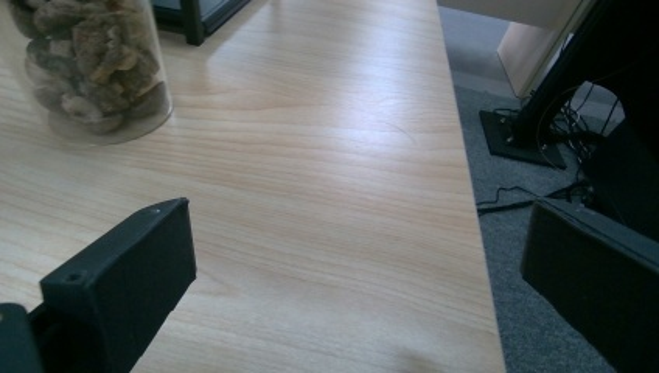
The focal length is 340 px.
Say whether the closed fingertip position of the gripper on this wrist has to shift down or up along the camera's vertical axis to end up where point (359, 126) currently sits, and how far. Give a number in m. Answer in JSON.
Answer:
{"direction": "up", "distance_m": 0.043}

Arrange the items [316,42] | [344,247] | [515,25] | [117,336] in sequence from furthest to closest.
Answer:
[515,25] → [316,42] → [344,247] → [117,336]

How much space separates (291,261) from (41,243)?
9.7 centimetres

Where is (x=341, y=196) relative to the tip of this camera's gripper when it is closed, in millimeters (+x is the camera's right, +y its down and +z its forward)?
(-3, -1, 54)

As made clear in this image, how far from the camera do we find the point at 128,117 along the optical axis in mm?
167

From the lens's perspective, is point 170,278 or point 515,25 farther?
point 515,25

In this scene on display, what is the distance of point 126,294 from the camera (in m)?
0.062

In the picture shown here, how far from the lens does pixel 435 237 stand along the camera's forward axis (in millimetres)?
156

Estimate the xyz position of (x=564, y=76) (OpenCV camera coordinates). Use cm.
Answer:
(84.2, -39.0, 119.5)

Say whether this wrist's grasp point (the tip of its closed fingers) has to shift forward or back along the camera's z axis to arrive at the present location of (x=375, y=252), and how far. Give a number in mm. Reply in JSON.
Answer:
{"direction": "forward", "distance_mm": 34}

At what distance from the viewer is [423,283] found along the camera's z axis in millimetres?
139

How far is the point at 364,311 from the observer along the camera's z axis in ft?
0.420

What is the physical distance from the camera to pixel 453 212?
16.8 centimetres

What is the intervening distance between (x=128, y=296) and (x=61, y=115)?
141mm

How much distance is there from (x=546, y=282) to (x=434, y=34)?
0.302 m

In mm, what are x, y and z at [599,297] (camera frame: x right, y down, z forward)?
(56, 23, 69)

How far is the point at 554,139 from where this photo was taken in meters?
1.448

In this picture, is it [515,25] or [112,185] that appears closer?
[112,185]

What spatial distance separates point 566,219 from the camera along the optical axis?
7.6 centimetres

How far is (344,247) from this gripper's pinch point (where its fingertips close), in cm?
3.9

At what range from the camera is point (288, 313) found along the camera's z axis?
0.407 ft

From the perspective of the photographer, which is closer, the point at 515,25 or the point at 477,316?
the point at 477,316

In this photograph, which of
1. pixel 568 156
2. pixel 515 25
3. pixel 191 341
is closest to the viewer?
pixel 191 341

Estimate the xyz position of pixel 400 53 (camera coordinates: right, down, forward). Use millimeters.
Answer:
(61, -113, 287)

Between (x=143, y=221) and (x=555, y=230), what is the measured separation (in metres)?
0.094

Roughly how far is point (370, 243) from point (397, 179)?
0.147 feet

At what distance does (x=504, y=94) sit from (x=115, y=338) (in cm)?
201.1
